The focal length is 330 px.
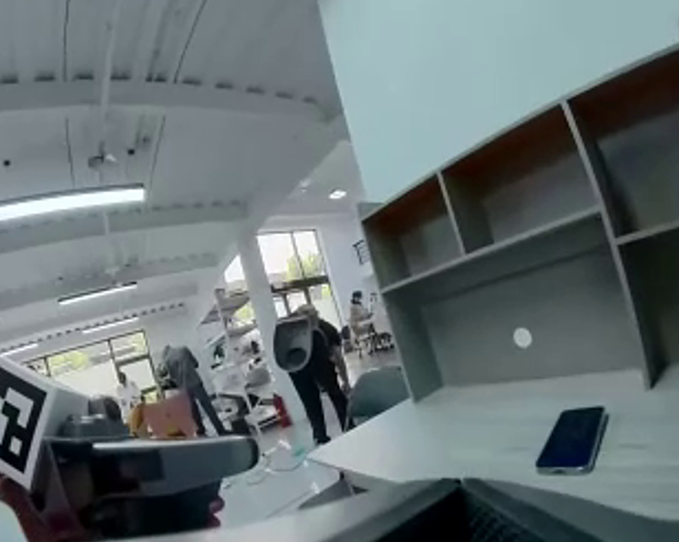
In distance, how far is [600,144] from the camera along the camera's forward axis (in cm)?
51.6

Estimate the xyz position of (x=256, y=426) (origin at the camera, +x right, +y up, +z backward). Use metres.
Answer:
(-1.087, -1.831, -3.957)

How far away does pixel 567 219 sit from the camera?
48.3cm

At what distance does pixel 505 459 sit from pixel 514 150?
620 millimetres

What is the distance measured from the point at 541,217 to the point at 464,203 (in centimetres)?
18.0

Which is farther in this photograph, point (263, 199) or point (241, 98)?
point (263, 199)

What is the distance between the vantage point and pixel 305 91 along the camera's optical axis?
104.96 inches

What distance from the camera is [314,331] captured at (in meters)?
2.444

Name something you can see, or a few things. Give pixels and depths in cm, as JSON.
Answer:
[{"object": "phone", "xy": [574, 441], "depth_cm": 33.1}]

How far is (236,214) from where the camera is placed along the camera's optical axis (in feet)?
14.214

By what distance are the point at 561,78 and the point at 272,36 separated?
2053mm

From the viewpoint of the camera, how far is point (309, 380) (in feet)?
8.300

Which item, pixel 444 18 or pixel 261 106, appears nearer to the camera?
pixel 444 18

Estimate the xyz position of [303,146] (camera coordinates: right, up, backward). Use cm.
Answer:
(-38.2, 118.8, -329.8)

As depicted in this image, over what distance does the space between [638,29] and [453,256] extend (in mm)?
691

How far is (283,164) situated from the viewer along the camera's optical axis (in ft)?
11.845

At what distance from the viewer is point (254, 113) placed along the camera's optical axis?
254.2cm
